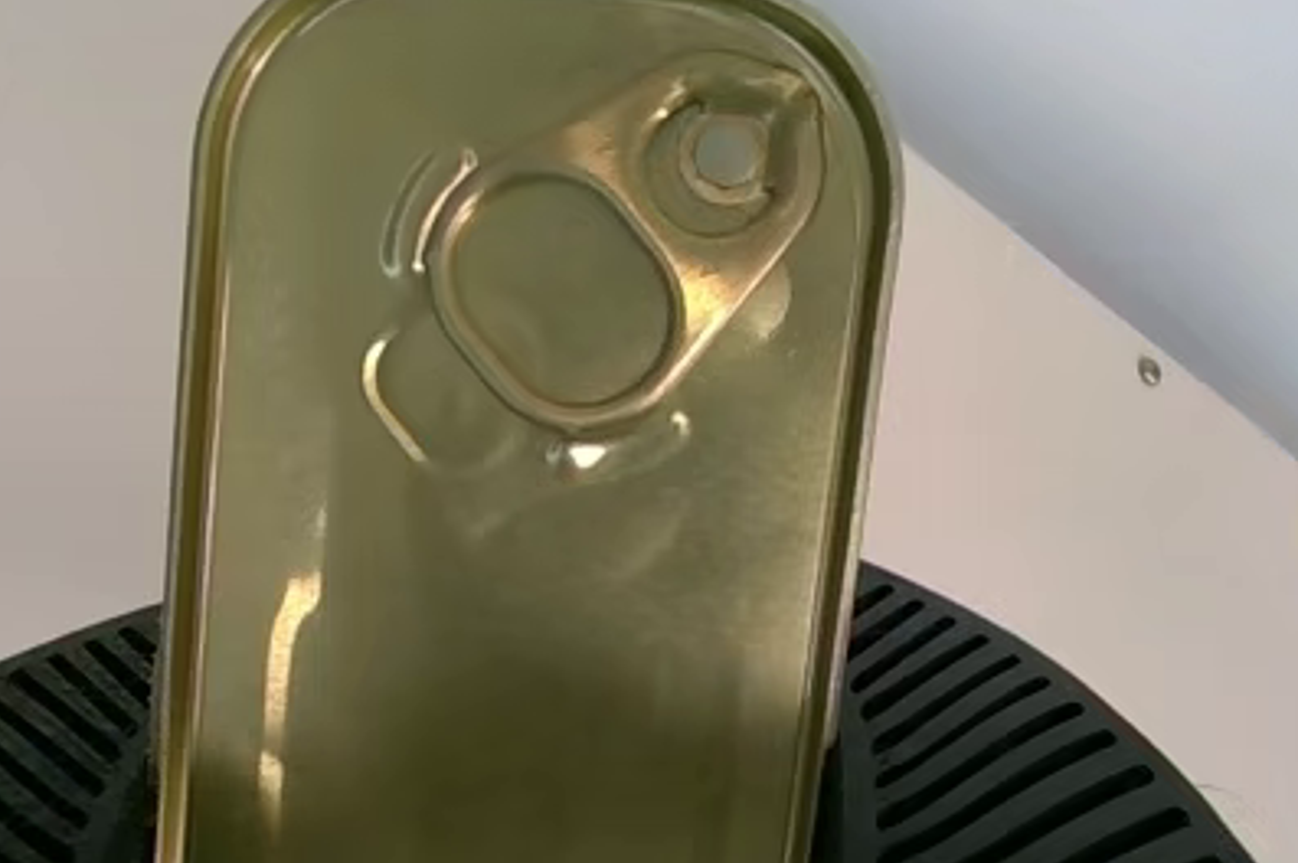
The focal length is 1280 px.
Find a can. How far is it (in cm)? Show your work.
Pixel: (547, 214)
Edges: (174, 512), (845, 596)
Apparent size = √((845 − 174)² + (596 − 512)²) = 676 px
Actual size ≈ 5.2 cm
Distance = focal length × actual size ÷ apparent size = 1280 × 5.2 ÷ 676 = 9.8 cm
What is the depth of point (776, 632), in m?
0.10
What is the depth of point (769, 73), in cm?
9.5
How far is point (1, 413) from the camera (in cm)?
28.7
